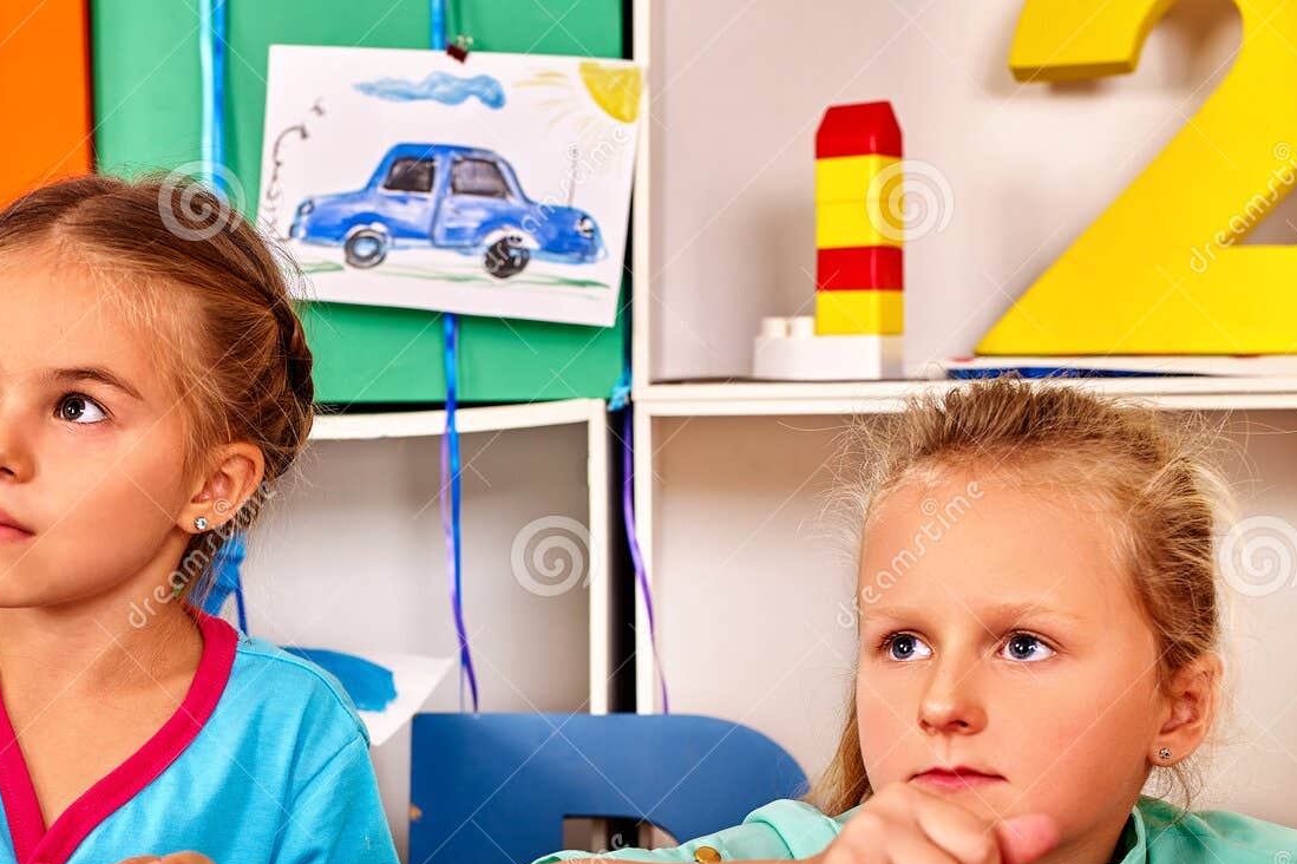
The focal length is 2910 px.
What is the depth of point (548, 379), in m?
2.374
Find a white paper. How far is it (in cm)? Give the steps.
Location: (453, 180)
Edges: (264, 154), (627, 203)
Apparent span = sqrt((627 - 264)^2 + (203 - 154)^2) = 366 px
Physical span: about 29.4 cm
Depth = focal length * physical span / apparent span = 2910 * 29.4 / 366 = 233.8 cm
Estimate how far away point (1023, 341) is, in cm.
236.9
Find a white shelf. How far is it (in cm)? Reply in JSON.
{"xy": [322, 427], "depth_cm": 240.4}
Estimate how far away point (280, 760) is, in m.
1.736
